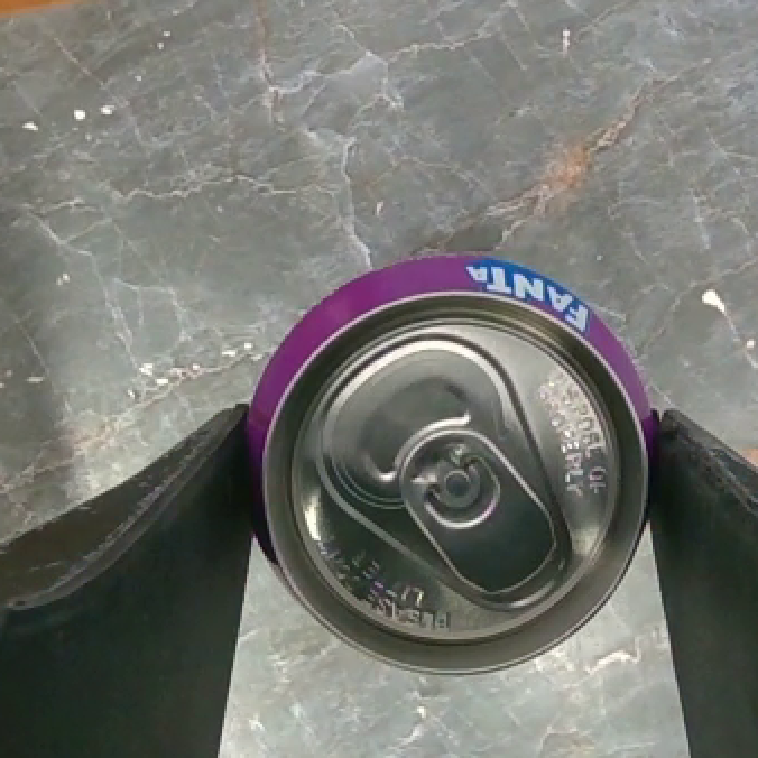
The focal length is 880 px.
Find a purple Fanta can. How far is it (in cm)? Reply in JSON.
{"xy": [451, 418], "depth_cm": 12.4}
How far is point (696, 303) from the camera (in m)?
0.252
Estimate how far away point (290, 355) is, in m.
0.126
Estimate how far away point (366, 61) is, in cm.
24.2
